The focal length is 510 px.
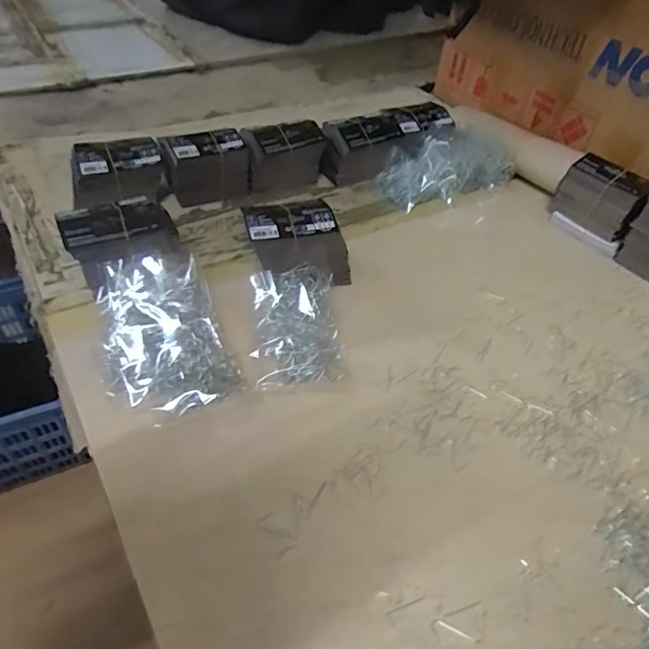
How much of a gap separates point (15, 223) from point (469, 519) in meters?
0.60

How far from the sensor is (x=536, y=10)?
30.02 inches

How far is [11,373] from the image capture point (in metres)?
1.24

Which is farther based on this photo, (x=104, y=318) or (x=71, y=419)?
(x=104, y=318)

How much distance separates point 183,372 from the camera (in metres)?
0.46

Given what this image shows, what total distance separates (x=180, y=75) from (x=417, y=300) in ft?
2.34

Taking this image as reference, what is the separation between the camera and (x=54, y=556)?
3.344ft

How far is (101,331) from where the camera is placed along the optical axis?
501 millimetres

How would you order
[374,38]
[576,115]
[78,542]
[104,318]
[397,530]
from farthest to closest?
1. [374,38]
2. [78,542]
3. [576,115]
4. [104,318]
5. [397,530]

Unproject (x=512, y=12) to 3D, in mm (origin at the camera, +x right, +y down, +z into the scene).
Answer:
(301, -498, 809)

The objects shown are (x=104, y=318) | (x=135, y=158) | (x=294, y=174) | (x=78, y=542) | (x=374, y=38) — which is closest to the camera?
(x=104, y=318)

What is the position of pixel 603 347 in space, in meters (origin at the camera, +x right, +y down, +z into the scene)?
(0.305, 0.025, 0.554)

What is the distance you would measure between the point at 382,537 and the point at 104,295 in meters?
0.35

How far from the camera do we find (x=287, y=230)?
543mm

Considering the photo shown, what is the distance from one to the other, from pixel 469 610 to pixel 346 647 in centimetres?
9.2

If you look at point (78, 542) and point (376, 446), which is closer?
point (376, 446)

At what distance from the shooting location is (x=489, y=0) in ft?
2.71

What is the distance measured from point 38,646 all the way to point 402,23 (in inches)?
60.47

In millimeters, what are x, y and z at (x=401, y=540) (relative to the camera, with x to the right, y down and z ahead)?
(59, 166, 388)

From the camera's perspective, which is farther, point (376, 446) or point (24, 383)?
point (24, 383)

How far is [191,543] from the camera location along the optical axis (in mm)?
379

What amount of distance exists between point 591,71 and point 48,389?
1.33 metres

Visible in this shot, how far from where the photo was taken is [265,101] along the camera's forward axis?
3.096ft
